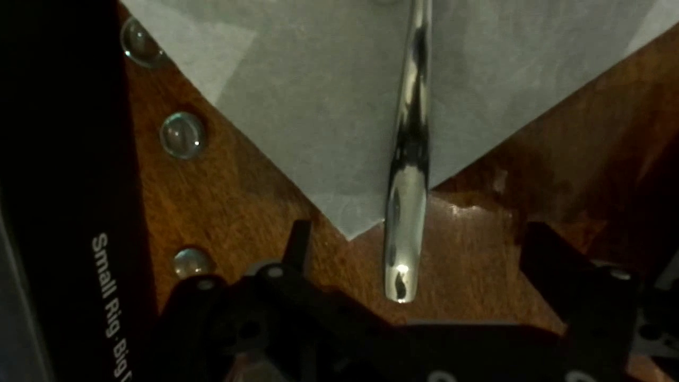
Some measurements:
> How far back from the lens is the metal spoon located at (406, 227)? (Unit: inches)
around 5.9 in
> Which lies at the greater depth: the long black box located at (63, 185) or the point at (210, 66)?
the point at (210, 66)
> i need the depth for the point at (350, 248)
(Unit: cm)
around 17.5 cm
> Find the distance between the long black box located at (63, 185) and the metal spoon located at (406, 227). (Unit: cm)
around 11.8 cm
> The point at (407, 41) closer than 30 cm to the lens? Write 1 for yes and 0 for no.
1
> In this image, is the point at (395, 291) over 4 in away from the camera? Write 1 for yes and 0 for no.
1
